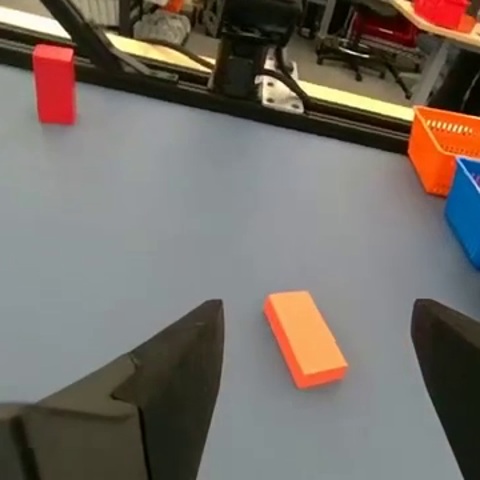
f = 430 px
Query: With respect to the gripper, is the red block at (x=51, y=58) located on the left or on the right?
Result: Left
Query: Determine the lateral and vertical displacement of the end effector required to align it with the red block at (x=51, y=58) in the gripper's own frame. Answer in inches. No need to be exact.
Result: Left: 8 in, then up: 3 in
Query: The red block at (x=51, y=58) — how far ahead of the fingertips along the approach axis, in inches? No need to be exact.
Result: 12 in
